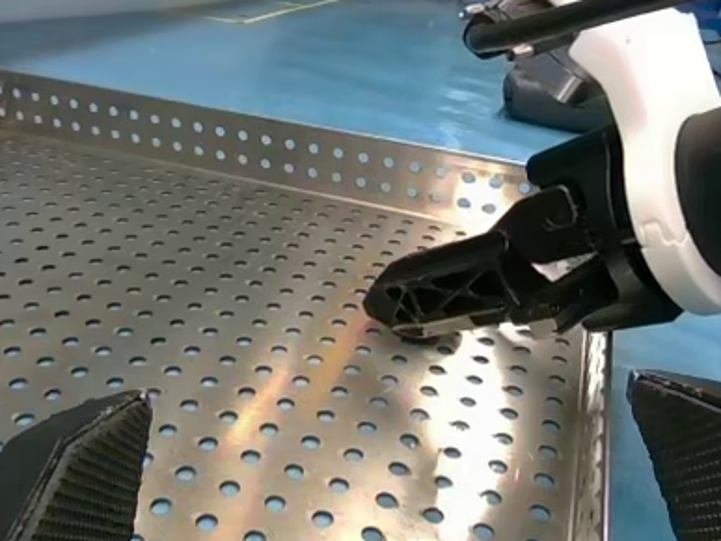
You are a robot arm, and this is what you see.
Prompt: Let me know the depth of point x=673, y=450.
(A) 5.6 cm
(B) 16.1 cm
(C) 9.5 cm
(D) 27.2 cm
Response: (C) 9.5 cm

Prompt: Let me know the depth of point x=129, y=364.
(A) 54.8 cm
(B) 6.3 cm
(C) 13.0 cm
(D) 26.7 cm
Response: (D) 26.7 cm

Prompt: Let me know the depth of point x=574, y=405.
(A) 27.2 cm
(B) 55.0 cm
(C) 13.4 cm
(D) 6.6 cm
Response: (A) 27.2 cm

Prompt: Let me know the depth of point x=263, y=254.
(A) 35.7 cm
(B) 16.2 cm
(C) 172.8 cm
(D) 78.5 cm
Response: (A) 35.7 cm

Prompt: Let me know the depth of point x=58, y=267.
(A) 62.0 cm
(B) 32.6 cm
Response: (B) 32.6 cm

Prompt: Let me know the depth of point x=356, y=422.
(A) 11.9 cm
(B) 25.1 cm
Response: (B) 25.1 cm

